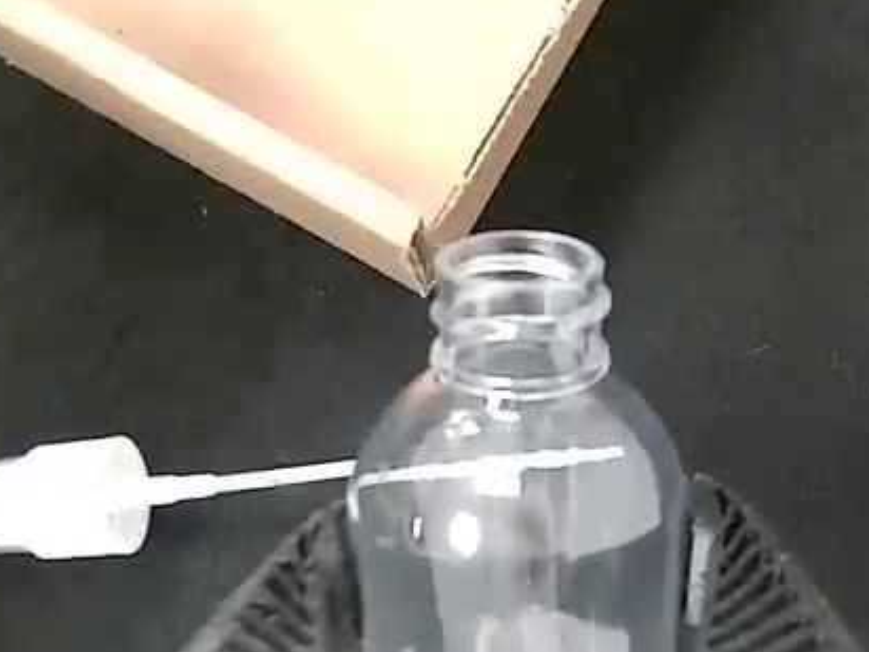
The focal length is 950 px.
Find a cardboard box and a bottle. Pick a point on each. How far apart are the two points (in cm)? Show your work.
Cardboard box: pixel (355, 66), depth ≈ 20.4 cm
Bottle: pixel (519, 488), depth ≈ 11.6 cm
Gap across the image ≈ 9.1 cm
Depth gap = 20.4 - 11.6 = 8.8 cm
Straight-line distance = √(gap across the image² + depth gap²) = √(9.1² + 8.8²) = 12.7 cm
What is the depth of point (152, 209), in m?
0.201
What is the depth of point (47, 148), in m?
0.201
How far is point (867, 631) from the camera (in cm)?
20.4
